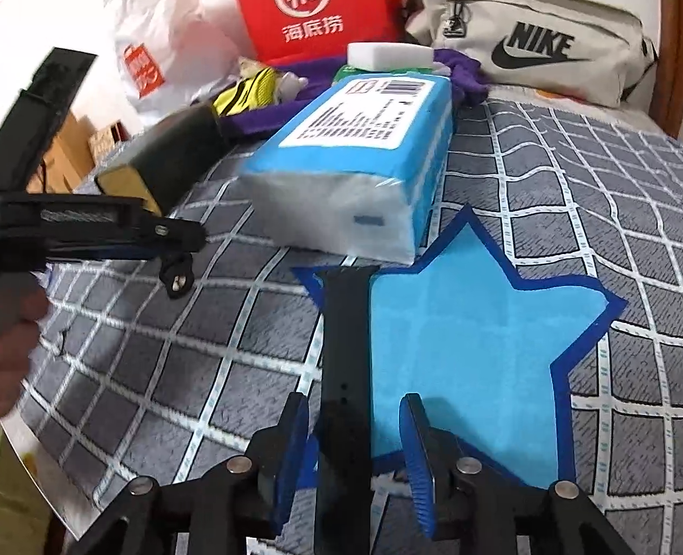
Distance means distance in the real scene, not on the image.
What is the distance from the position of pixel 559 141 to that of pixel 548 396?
245mm

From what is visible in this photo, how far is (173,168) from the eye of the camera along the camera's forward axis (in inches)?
10.31

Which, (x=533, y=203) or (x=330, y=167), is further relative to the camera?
(x=533, y=203)

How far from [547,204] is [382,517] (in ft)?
0.614

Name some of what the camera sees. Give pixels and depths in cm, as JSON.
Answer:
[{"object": "short strap", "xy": [179, 278], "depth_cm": 19.8}, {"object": "long black watch strap", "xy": [345, 394], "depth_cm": 12.4}]

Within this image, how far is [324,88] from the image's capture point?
1.331 ft

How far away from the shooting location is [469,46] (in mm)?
342

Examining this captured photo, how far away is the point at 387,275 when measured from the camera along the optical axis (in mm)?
165

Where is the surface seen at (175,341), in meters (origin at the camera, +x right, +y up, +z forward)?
(-0.093, -0.033, 0.166)

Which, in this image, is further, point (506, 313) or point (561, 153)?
point (561, 153)

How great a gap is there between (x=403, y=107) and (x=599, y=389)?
17.5 cm

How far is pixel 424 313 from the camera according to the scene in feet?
0.478

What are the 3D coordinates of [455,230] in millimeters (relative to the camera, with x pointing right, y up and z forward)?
(65, 28, 181)

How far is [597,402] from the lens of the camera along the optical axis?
94 millimetres

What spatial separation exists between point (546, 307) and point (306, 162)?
0.423 feet

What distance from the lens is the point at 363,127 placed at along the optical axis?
161mm

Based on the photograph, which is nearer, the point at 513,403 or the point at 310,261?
the point at 513,403

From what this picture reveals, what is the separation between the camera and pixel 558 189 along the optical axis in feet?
0.565
